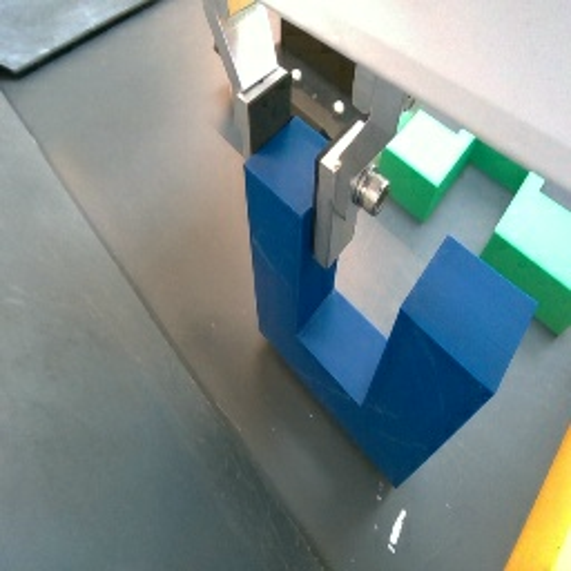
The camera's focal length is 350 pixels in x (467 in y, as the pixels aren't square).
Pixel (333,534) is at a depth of 0.177 meters.
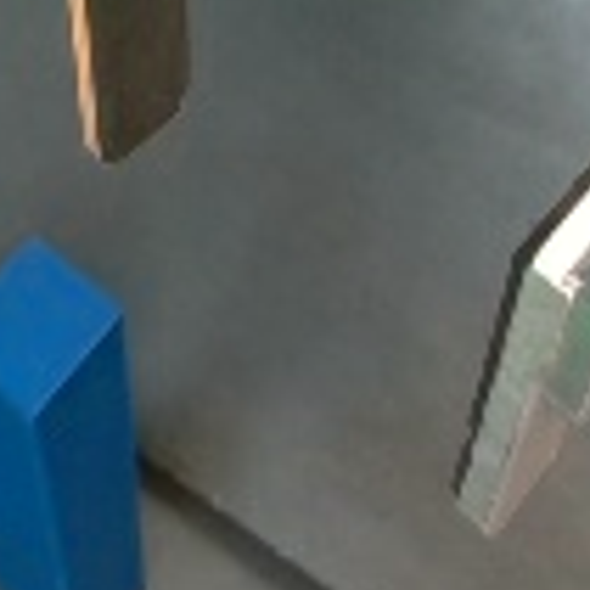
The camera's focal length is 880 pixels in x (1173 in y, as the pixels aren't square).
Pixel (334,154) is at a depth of 0.278 meters.
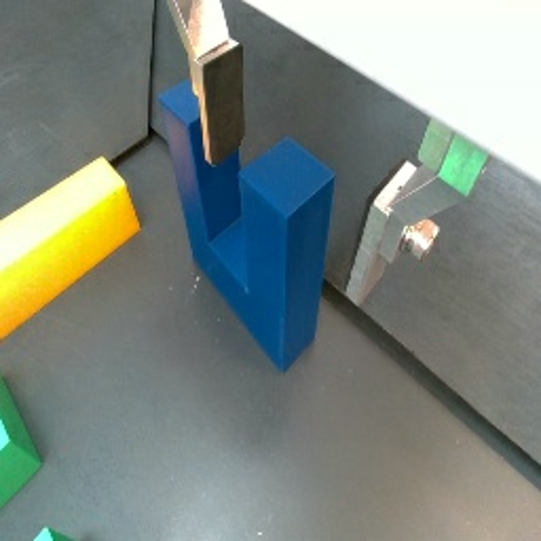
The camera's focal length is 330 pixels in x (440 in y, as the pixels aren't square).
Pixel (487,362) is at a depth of 0.181 meters.
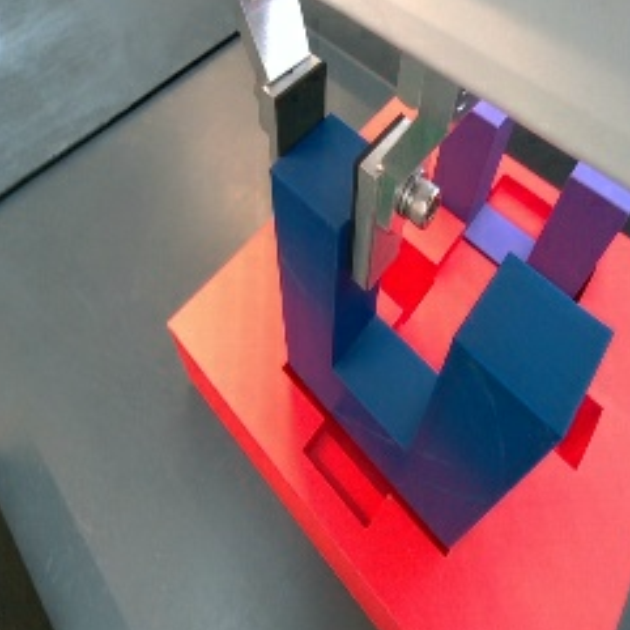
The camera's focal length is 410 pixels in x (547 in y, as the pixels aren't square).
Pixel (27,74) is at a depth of 0.344 meters.
